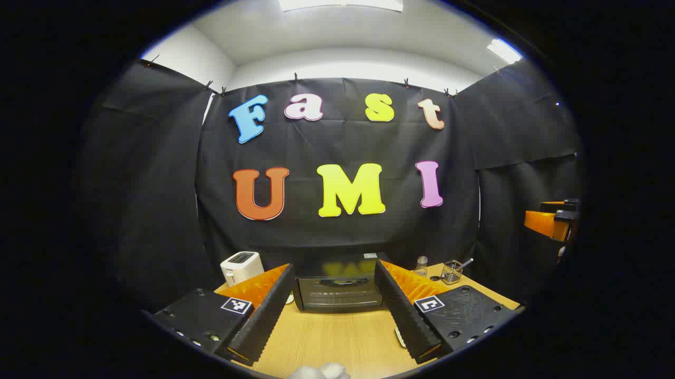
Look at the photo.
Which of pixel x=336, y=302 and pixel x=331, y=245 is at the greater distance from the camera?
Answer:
The farther one is pixel x=331, y=245.
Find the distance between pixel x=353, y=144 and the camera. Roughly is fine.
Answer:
Roughly 32 in from the viewpoint.
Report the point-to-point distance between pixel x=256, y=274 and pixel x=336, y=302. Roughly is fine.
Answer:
It comes to 14 in.
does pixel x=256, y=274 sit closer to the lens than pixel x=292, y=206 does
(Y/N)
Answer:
Y
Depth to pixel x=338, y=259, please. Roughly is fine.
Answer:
I'd estimate 21 in.
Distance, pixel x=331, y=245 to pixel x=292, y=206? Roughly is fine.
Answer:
That's roughly 11 in.
